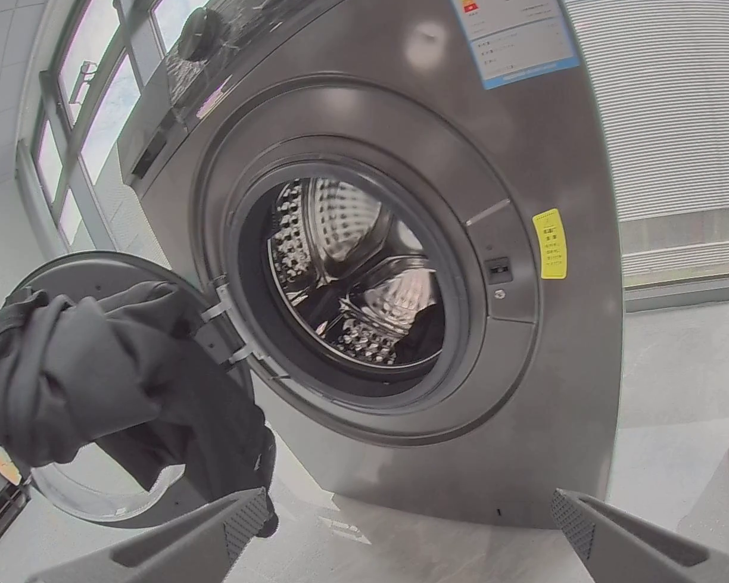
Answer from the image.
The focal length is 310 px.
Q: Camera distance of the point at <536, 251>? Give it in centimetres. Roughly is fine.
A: 22 centimetres
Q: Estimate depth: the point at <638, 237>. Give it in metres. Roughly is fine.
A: 0.74 metres
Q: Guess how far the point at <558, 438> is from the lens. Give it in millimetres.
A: 277 millimetres
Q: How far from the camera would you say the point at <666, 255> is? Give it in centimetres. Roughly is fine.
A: 71 centimetres
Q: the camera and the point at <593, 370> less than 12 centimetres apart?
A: no
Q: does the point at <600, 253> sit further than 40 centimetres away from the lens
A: no
